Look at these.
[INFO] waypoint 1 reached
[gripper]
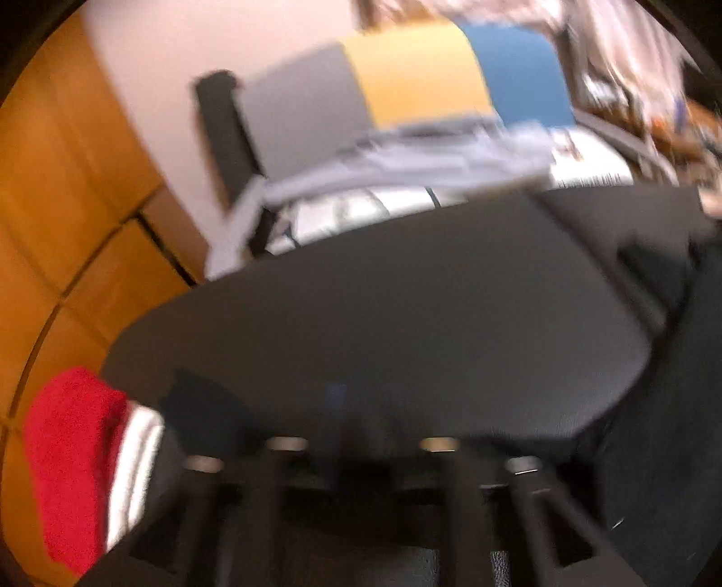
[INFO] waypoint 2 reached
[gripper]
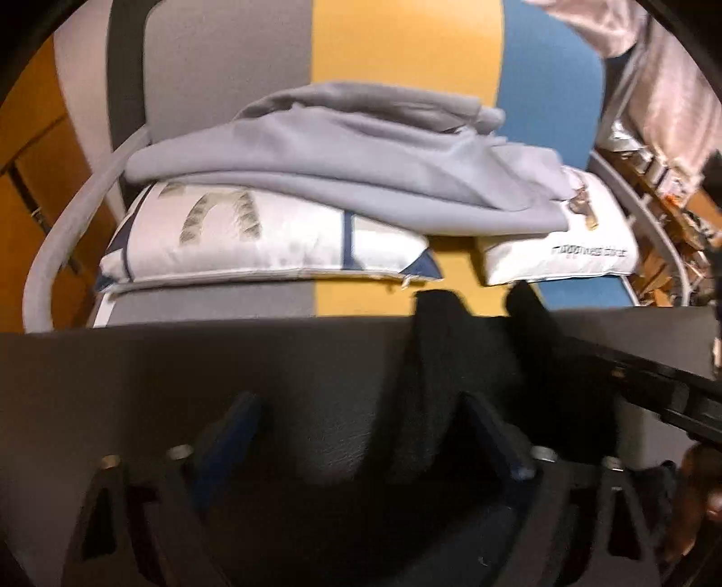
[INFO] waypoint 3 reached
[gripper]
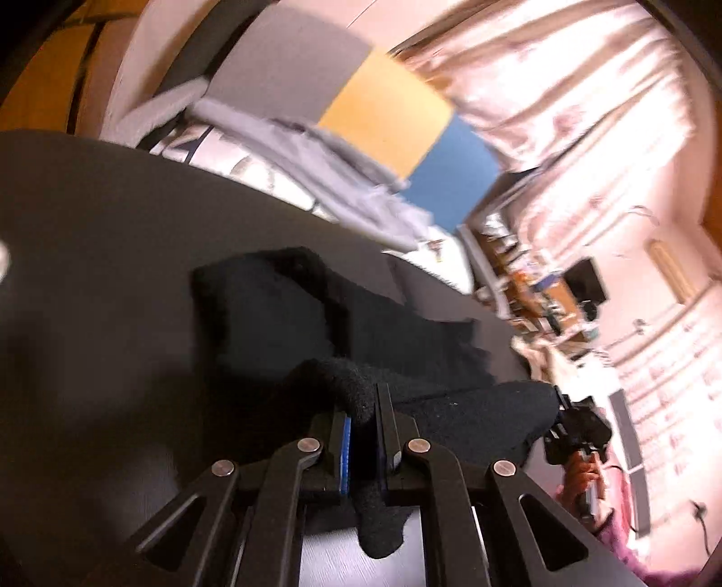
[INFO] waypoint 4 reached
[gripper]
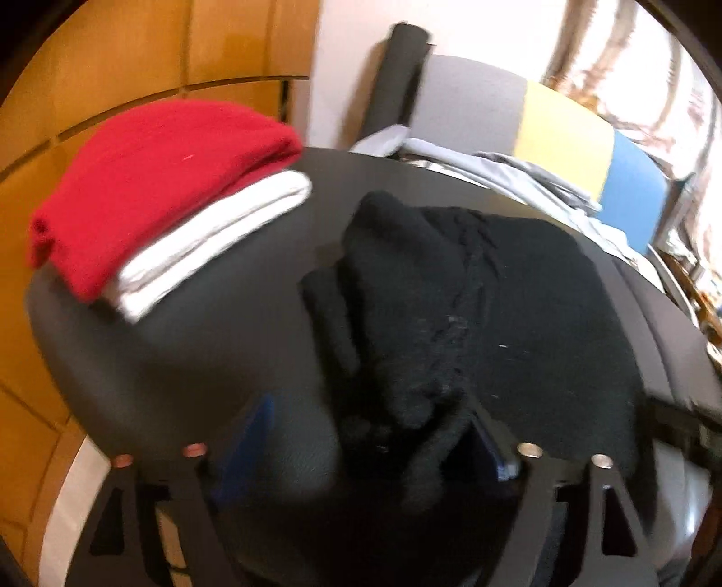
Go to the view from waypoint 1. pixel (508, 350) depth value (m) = 0.20
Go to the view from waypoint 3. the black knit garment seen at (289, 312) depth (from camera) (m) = 0.25
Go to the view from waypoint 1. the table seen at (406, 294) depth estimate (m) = 0.27
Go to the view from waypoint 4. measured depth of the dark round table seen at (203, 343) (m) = 0.16
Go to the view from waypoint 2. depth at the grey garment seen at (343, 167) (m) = 0.31
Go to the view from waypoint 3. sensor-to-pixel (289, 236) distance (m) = 0.34
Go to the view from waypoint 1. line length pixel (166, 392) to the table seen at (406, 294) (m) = 0.33
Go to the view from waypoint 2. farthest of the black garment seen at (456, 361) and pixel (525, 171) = pixel (525, 171)
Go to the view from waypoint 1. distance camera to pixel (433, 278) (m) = 0.27
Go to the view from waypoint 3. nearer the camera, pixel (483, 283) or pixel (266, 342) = pixel (266, 342)
